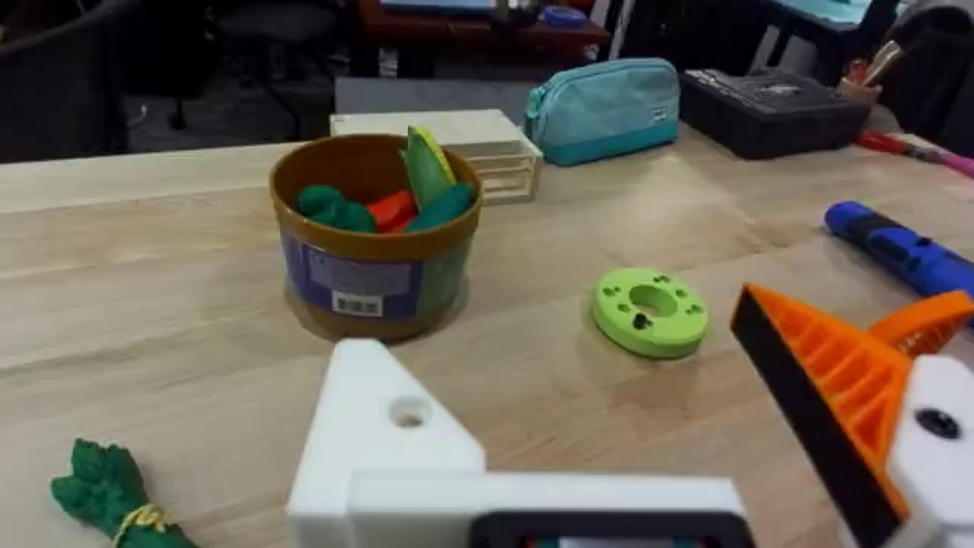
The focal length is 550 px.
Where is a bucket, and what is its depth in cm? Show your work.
Pixel: (373, 282)
Endpoints: (282, 236), (471, 236)
Span in pixels = 471 - 282 = 189 px
Real span ≈ 11.6 cm
Distance from the camera = focal length × real span / span in pixels = 550 × 11.6 / 189 = 33.8 cm
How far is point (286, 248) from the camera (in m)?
0.35
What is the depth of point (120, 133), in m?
1.08
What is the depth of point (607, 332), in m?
0.41
